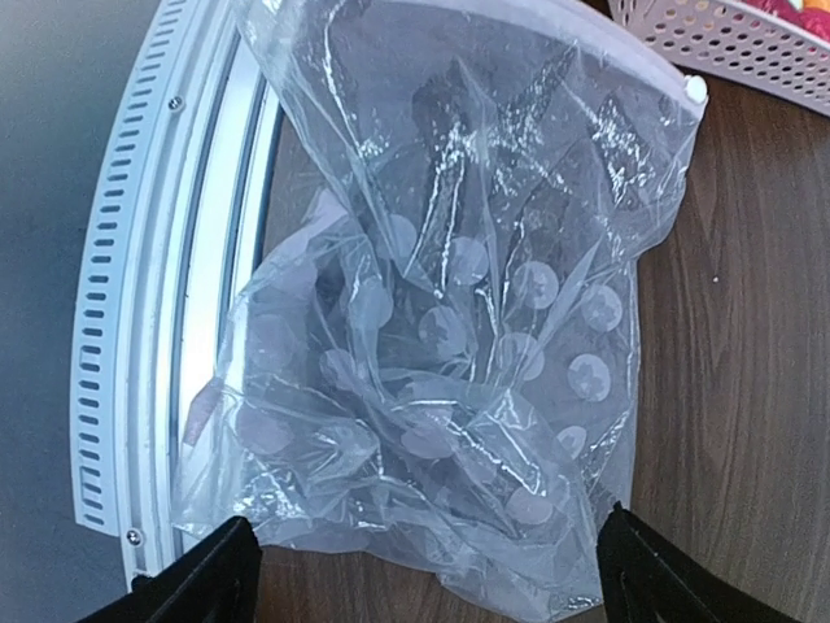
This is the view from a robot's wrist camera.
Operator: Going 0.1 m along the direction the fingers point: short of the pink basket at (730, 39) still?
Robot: yes
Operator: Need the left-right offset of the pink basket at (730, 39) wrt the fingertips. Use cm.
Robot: Close to 20.2 cm to the right.
